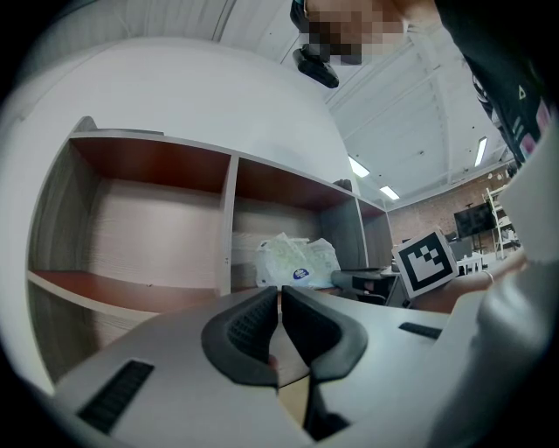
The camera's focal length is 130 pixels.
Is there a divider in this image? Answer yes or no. yes
